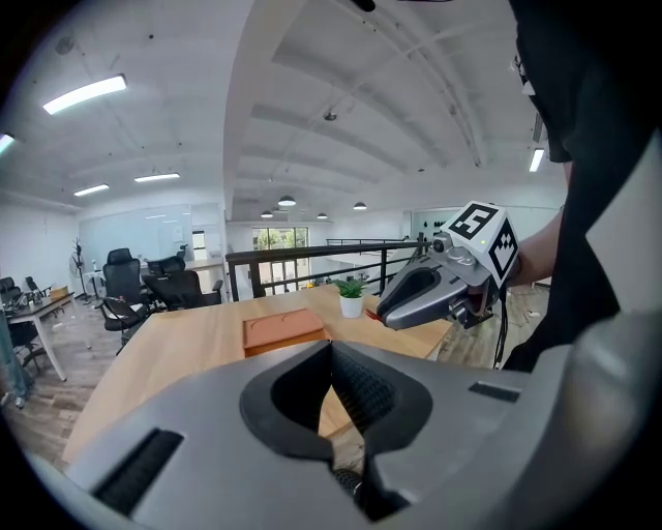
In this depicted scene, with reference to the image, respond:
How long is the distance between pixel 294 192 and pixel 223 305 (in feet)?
21.38

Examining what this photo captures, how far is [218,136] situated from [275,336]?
4364 mm

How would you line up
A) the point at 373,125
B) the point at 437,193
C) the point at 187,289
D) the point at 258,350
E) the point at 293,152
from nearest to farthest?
the point at 258,350
the point at 187,289
the point at 373,125
the point at 293,152
the point at 437,193

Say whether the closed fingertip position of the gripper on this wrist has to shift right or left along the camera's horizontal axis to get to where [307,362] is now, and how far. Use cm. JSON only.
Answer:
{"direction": "left", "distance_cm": 2.1}

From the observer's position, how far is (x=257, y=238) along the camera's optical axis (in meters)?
6.47

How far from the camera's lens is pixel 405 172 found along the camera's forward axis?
5208 millimetres

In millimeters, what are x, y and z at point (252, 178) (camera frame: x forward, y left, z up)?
(4854, 2835, 3121)

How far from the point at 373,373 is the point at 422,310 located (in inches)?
4.82

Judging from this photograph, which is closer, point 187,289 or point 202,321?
point 202,321

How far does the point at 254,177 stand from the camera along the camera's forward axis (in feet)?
16.16

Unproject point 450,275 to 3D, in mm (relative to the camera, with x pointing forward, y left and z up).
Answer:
(162, -143, -13)

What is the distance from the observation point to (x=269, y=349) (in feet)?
1.30

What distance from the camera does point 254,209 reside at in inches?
251.42

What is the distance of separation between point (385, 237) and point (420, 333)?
670.0cm

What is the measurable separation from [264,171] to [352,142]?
3.02 meters

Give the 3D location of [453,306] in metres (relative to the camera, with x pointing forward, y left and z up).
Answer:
(0.149, -0.140, -0.048)

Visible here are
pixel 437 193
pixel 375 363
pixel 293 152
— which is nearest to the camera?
pixel 375 363

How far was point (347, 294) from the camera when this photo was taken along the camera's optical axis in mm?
654

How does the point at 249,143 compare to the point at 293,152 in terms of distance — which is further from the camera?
the point at 293,152

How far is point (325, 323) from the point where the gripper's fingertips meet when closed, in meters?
0.54

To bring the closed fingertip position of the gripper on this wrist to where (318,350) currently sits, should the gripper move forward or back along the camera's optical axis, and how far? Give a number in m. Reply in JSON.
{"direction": "back", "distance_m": 0.024}

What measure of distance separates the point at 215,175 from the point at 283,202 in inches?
89.55

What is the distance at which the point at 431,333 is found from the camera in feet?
1.62

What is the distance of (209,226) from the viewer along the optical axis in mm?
4347

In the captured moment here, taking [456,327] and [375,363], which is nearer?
[375,363]

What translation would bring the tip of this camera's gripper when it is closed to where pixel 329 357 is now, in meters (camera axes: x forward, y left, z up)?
(-0.016, 0.009, -0.008)

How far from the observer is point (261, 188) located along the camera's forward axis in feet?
18.71
